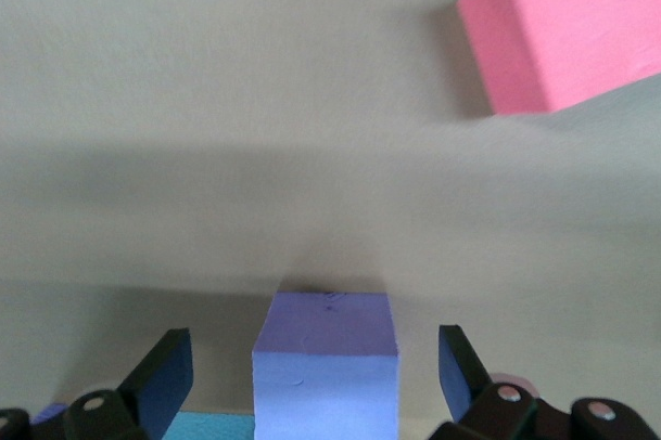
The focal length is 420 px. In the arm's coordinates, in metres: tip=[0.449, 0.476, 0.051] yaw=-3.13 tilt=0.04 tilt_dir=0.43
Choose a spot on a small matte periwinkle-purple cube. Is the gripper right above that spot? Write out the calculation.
Small matte periwinkle-purple cube: at (325, 356)
Where the gripper would land: (315, 334)
Error right in the image: about 0.004 m
Error up in the image: about -0.003 m
Image right, in the arm's axes = (cos(yaw), sin(yaw)) = (cos(-3.13), sin(-3.13)) = (-1.000, -0.012)
Image up, in the arm's axes = (-sin(yaw), cos(yaw)) = (0.012, -1.000)
Move = error right * image right + error up * image up = 0.004 * (-1.000, -0.012) + (-0.003) * (0.012, -1.000) = (-0.004, 0.003) m
New position = tip + move = (0.449, 0.476) + (-0.004, 0.003) = (0.445, 0.479) m
Distance to move = sqrt((-0.004)^2 + 0.003^2) = 0.005 m
Lined up (within 0.02 m)? 0.005 < 0.02, so yes
